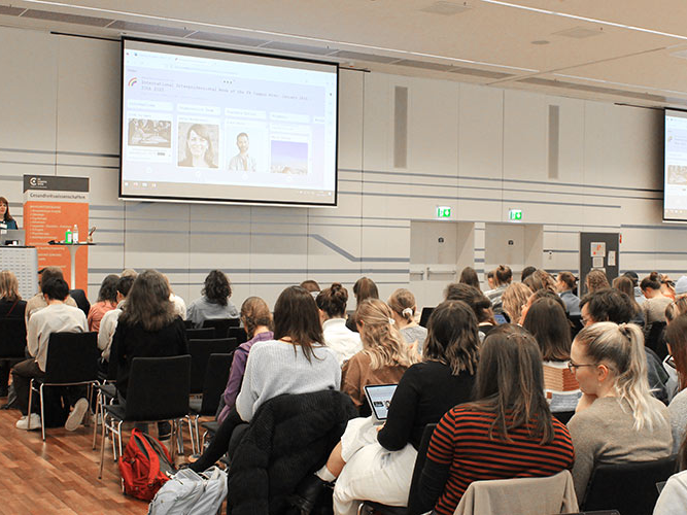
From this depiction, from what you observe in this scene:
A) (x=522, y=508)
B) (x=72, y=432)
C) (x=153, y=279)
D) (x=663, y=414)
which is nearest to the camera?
(x=522, y=508)

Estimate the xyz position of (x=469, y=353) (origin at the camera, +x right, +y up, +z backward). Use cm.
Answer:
(53, -40, -325)

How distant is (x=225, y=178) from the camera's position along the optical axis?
1204cm

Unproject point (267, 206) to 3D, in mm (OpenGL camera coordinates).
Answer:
(-1262, 844, -12852)

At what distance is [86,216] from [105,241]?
167 cm

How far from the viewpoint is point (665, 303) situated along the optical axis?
7.12 m

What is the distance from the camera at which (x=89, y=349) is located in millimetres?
6403

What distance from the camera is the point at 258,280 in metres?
12.8

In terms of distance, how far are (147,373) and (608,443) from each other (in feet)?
11.0

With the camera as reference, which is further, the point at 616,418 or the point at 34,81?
the point at 34,81

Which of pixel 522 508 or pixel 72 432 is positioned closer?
pixel 522 508

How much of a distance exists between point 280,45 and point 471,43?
2.89 metres

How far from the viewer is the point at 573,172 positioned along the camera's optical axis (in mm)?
15917

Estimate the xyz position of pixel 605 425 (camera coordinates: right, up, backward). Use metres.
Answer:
(0.93, -0.60, -2.74)

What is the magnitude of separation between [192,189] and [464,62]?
15.9 ft

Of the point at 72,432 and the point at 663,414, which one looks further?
the point at 72,432

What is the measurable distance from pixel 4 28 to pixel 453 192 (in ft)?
26.4

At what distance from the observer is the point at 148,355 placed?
18.1ft

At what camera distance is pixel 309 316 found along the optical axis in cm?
381

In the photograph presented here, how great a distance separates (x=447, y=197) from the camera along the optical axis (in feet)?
47.9

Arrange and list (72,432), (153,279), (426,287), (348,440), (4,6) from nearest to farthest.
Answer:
1. (348,440)
2. (153,279)
3. (72,432)
4. (4,6)
5. (426,287)

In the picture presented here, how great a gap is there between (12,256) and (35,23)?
360cm

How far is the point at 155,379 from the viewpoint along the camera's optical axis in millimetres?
5250
